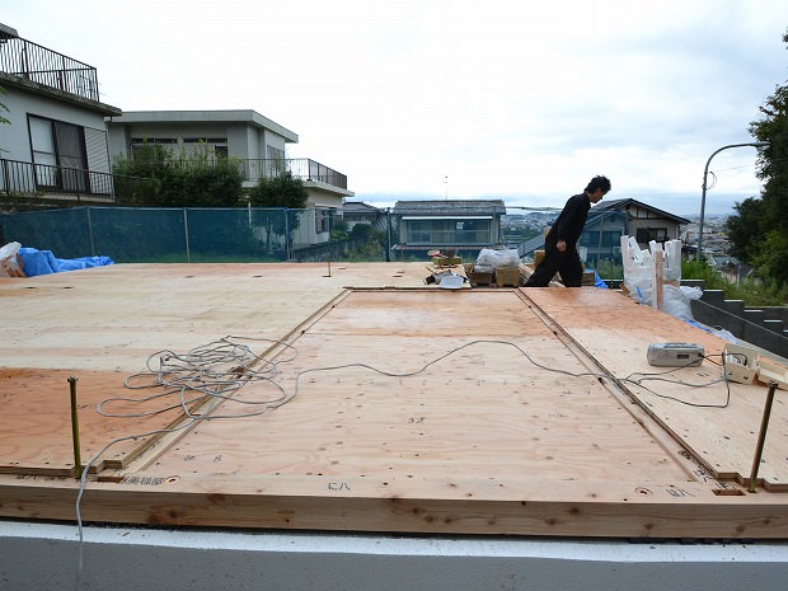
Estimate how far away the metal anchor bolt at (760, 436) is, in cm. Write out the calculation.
Edges: (774, 381), (751, 493)
Real span ≈ 32.0 cm
Span in pixels = √((774 − 751)² + (493 − 381)²) = 114 px
Focal length ≈ 500 px
Depth = focal length × real span ÷ span in pixels = 500 × 32.0 ÷ 114 = 140.4 cm
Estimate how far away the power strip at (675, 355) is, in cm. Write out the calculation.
Edges: (646, 355), (704, 355)
Real span ≈ 28.4 cm
Span in pixels = 704 − 646 = 58 px
Depth = focal length × real span ÷ span in pixels = 500 × 28.4 ÷ 58 = 244.8 cm
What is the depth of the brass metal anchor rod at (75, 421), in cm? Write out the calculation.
Edges: (72, 376), (78, 479)
Real span ≈ 30.2 cm
Span in pixels = √((78 − 72)² + (479 − 376)²) = 103 px
Depth = focal length × real span ÷ span in pixels = 500 × 30.2 ÷ 103 = 146.6 cm
